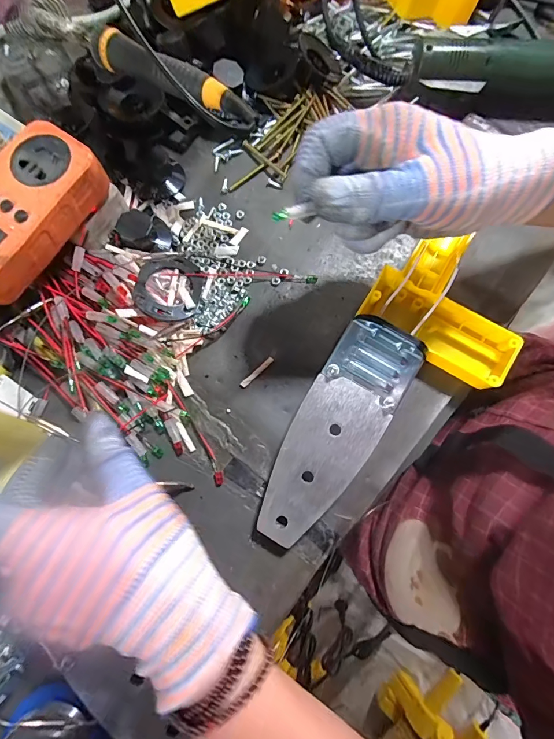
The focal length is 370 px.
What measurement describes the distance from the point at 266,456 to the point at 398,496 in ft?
0.703

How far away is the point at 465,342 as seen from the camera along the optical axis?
293mm

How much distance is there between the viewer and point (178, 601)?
0.546 ft

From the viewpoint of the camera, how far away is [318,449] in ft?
0.857

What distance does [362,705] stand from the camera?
35.10 inches

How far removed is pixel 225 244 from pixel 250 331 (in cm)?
8.0

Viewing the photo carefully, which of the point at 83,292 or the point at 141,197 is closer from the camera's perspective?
the point at 83,292

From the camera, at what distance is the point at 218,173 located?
335mm

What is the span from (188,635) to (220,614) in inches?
0.61

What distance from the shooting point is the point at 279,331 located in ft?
0.991

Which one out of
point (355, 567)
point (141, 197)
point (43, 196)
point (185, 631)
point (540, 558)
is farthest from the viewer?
point (355, 567)

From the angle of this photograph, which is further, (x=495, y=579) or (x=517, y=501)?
(x=517, y=501)

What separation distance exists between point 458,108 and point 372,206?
0.257m

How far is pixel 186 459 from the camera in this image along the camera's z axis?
27.9 cm

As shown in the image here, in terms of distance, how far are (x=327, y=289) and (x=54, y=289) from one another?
217 millimetres

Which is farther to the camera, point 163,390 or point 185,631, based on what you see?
point 163,390

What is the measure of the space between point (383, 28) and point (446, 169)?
0.292m

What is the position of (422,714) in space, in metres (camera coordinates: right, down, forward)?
(0.320, 0.760, 0.818)

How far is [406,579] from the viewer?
377 millimetres

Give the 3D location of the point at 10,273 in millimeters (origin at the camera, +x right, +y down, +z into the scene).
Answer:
(-182, -66, 253)

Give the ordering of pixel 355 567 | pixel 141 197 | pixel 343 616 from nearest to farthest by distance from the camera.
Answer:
pixel 141 197
pixel 355 567
pixel 343 616

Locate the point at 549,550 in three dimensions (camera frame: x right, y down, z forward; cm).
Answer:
(16.4, 11.0, 22.4)

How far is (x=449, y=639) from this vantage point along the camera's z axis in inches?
13.20
